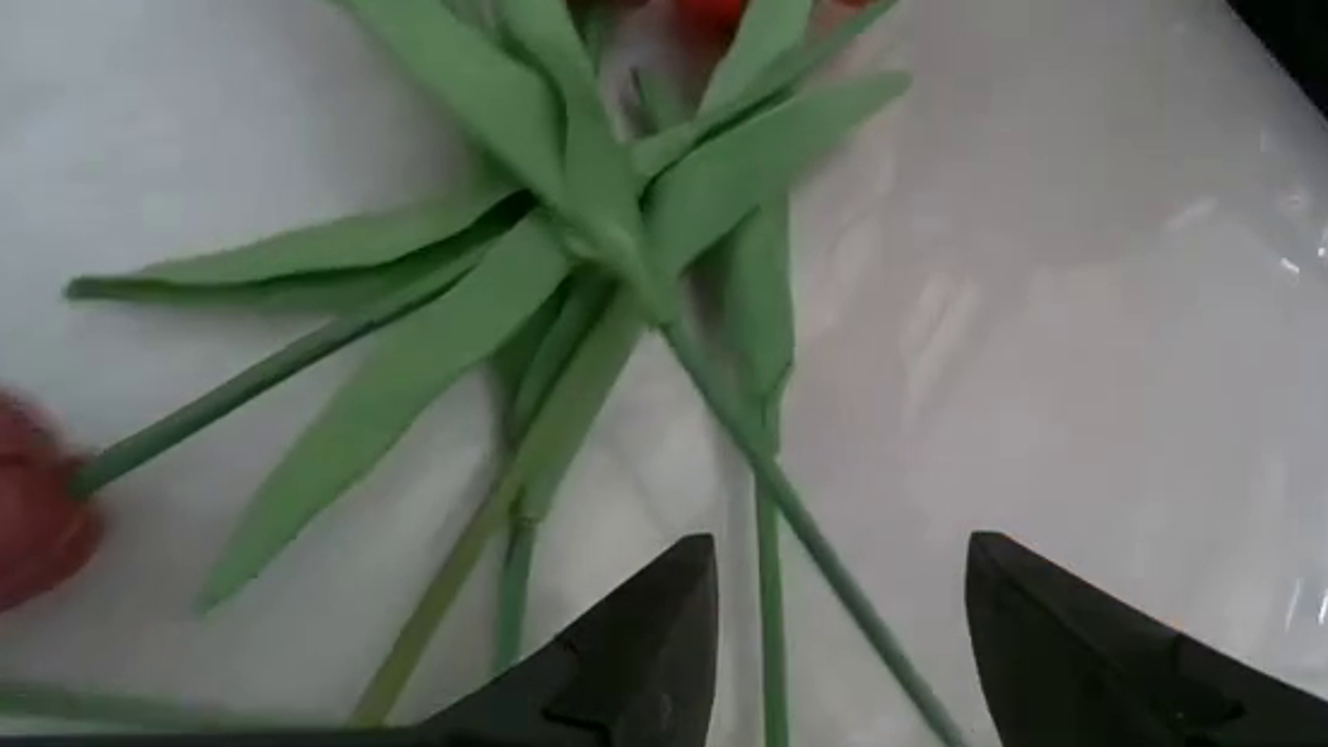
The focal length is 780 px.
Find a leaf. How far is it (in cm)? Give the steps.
Location: (439, 340)
Endpoints: (232, 538), (552, 235)
Size in pixels = sqrt((552 - 232)^2 + (538 - 235)^2) = 441 px
Actual size: about 7.8 cm
Depth = focal length * actual size / size in pixels = 780 * 7.8 / 441 = 13.8 cm
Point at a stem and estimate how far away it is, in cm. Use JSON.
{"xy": [745, 434], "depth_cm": 17.8}
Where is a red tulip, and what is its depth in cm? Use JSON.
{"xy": [44, 526], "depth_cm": 10.8}
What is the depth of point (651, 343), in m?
0.177
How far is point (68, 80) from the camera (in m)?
0.144
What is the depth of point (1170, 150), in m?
0.276
